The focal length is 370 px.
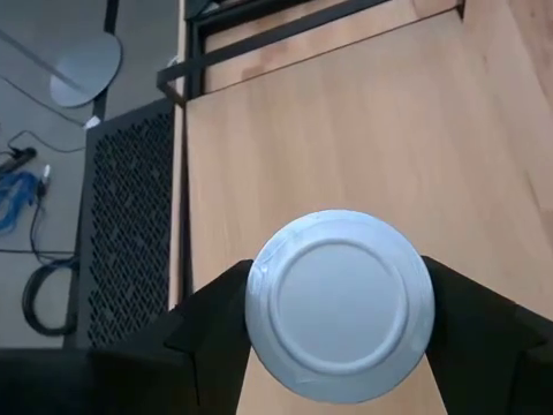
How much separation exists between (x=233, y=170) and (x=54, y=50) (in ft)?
7.094

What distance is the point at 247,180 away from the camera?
246mm

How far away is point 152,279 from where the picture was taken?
0.601m

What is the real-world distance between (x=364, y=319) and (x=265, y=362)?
0.083 feet

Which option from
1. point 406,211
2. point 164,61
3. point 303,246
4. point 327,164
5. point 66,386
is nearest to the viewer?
point 66,386

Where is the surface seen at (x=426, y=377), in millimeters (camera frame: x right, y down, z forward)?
(72, 81, 172)

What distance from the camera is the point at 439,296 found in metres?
0.083

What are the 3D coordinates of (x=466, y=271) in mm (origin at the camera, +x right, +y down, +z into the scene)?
(95, 32, 180)

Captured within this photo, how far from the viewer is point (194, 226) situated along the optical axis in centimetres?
25.0

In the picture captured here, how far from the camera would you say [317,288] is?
0.283 feet

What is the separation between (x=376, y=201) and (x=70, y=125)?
1.838m

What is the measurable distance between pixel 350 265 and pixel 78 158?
5.819 feet

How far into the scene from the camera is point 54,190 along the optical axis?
1617 mm

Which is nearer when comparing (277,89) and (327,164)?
(327,164)

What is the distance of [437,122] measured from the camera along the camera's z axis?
0.692 feet

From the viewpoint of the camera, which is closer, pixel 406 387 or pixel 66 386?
pixel 66 386

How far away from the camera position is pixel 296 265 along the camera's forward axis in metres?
0.088

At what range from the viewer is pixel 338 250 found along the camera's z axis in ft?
0.288

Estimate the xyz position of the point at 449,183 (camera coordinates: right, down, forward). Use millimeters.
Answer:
(95, -13, 197)

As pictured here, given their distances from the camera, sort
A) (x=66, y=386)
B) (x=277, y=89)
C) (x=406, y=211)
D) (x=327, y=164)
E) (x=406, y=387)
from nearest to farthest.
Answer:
1. (x=66, y=386)
2. (x=406, y=387)
3. (x=406, y=211)
4. (x=327, y=164)
5. (x=277, y=89)

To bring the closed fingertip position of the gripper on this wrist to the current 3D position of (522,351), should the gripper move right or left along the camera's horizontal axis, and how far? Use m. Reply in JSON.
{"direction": "right", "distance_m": 0.021}

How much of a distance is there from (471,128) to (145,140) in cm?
61.9

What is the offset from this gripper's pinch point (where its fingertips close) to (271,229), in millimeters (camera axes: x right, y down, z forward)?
(-21, -7, 120)

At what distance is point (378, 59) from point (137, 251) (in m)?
0.516

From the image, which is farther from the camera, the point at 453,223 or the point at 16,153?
the point at 16,153

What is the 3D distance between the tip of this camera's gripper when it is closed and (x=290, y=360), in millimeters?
31

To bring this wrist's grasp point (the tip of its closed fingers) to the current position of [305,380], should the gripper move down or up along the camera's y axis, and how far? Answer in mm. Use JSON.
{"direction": "down", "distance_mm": 19}
